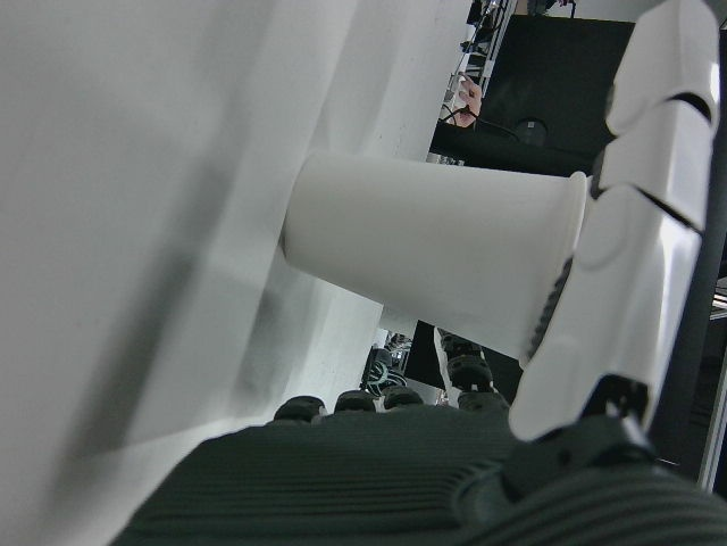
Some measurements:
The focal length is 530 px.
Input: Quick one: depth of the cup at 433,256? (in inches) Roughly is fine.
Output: 7
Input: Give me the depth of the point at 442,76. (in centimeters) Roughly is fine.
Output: 45
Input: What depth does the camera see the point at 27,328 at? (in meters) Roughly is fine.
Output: 0.10
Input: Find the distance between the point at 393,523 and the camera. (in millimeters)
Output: 76
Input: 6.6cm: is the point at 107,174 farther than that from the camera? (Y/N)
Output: Y.
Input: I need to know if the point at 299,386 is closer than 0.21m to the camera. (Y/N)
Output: N.
